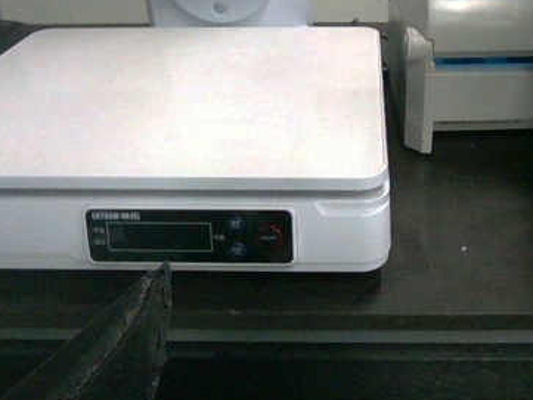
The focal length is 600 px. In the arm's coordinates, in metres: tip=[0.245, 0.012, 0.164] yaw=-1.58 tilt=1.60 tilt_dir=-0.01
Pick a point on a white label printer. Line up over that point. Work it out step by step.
White label printer: pixel (496, 16)
Going straight down, the gripper lands: below the image
Gap right in the image ≈ 0.102 m
Gap up in the image ≈ 0.413 m
Image right, in the arm's axes = (cos(yaw), sin(yaw)) = (cos(-1.58), sin(-1.58)) = (-0.009, -1.000)
Image up, in the arm's axes = (-sin(yaw), cos(yaw)) = (1.000, -0.009)
Move = gap right · image right + gap up · image up = 0.102 · (-0.009, -1.000) + 0.413 · (1.000, -0.009) = (0.412, -0.106) m
Target = tip + move = (0.245, 0.012) + (0.412, -0.106) = (0.657, -0.094) m
Distance to move = √(0.412² + (-0.106)²) = 0.425 m
Lined up to begin with (within 0.02 m)? 0.425 ≥ 0.02, so no
